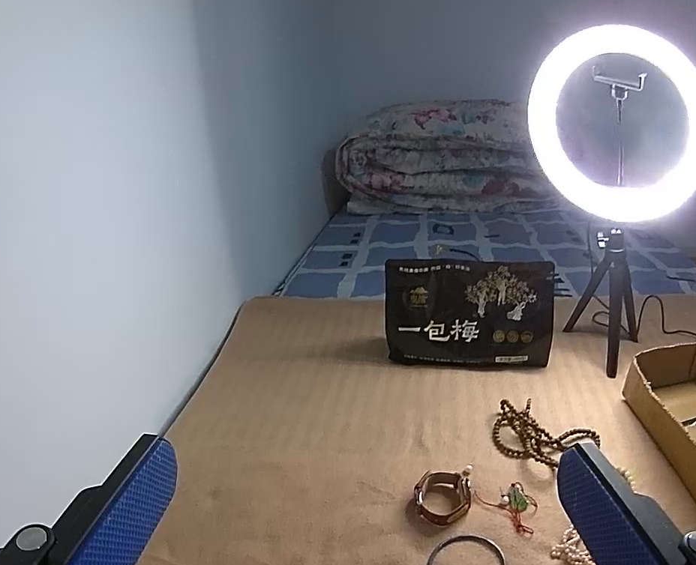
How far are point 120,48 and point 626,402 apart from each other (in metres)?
0.787

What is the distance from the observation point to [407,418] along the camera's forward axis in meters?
0.548

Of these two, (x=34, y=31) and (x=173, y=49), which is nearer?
(x=34, y=31)

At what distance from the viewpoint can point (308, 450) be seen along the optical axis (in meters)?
0.509

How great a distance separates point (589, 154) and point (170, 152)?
1.875 feet

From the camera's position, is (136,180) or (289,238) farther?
(289,238)

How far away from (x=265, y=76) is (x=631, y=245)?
99.2 centimetres

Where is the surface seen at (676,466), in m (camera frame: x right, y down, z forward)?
(0.363, 0.198, 0.385)

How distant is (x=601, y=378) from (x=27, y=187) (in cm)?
73.2

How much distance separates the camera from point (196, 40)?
637 millimetres

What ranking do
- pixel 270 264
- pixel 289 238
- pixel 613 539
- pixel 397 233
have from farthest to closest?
pixel 397 233 → pixel 289 238 → pixel 270 264 → pixel 613 539

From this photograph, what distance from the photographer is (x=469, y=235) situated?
1178 mm

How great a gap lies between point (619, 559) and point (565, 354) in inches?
24.79

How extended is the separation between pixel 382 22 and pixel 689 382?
1.578 metres

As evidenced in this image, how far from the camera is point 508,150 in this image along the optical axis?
1.269 metres

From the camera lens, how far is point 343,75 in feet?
5.318

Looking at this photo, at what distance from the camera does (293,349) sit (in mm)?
714

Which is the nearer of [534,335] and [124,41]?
[124,41]

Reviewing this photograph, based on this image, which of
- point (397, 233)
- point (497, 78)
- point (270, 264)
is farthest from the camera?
point (497, 78)

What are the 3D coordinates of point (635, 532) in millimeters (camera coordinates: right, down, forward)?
(55, 47, 66)

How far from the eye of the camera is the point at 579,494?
0.091m

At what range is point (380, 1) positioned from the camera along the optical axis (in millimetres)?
1522

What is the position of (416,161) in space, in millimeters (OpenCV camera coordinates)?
(200, -359, 1327)
